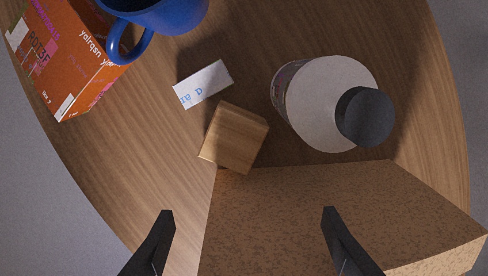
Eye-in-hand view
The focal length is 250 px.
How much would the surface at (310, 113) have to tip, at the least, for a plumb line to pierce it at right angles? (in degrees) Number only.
56
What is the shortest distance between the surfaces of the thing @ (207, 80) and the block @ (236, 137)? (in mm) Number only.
9
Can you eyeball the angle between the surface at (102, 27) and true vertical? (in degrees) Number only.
0
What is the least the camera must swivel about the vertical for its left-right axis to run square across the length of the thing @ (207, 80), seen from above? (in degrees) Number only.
67
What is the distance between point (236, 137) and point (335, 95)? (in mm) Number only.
104
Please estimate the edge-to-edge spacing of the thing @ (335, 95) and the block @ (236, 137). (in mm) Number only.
14
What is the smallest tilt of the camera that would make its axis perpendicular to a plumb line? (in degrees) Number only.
75
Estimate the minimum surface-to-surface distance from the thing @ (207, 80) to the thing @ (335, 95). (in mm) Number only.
37
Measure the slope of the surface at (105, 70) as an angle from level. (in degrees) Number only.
90
